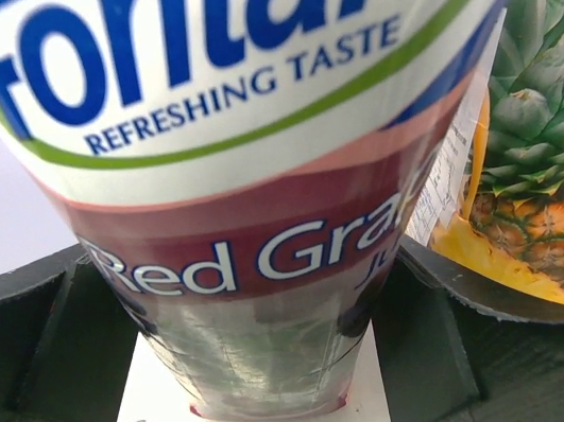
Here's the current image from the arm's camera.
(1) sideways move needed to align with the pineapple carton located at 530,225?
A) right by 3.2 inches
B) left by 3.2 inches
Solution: A
